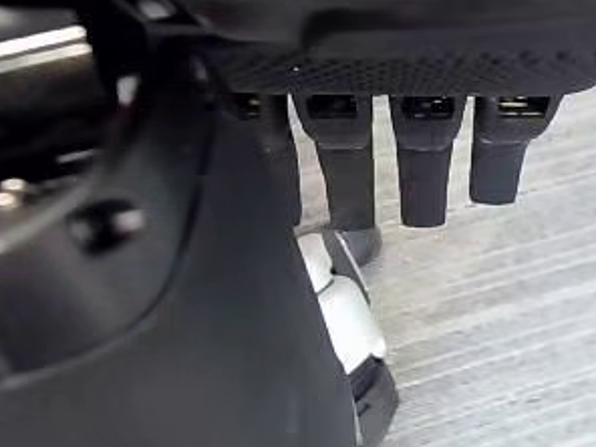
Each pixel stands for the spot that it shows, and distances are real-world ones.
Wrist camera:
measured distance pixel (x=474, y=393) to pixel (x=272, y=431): 51.6 cm
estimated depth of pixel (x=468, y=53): 7.9 cm
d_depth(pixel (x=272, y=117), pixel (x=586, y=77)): 5.0 cm
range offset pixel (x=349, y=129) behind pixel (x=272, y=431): 6.7 cm
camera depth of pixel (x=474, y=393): 55.1 cm
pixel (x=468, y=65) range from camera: 8.5 cm
